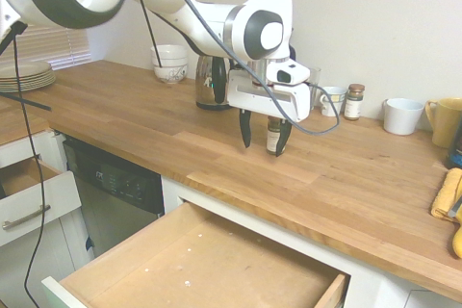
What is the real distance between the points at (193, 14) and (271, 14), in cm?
14.1
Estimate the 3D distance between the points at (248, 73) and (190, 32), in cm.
15.6
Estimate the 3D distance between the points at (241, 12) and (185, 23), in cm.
10.1
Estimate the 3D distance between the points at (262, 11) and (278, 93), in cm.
18.1
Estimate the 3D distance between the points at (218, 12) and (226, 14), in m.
0.020
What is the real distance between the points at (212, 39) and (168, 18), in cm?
9.2
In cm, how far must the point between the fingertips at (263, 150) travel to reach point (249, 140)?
4.3
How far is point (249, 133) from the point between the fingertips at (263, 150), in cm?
5.3
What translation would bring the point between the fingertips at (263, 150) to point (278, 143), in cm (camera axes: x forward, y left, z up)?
-5.0, -2.8, 0.9
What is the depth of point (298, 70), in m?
0.751
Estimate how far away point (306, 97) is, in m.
0.765
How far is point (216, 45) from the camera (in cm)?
69.6
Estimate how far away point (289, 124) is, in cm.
82.2
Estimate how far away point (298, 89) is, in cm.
74.7
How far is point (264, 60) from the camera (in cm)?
74.7
